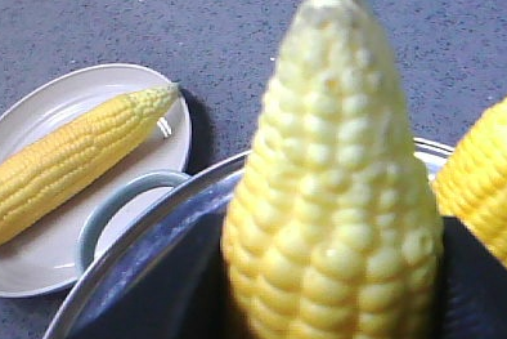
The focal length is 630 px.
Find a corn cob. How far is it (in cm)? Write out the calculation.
Pixel: (7, 199)
Endpoints: (48, 134), (83, 187)
Apparent size = √((83 - 48)² + (187 - 134)²) = 64 px
Actual size ≈ 4.4 cm
Depth = focal length × actual size / apparent size = 630 × 4.4 / 64 = 43.3 cm
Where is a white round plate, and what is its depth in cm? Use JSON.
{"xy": [32, 264], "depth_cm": 43.6}
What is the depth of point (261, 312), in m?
0.09
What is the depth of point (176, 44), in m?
0.56
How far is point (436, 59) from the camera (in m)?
0.47
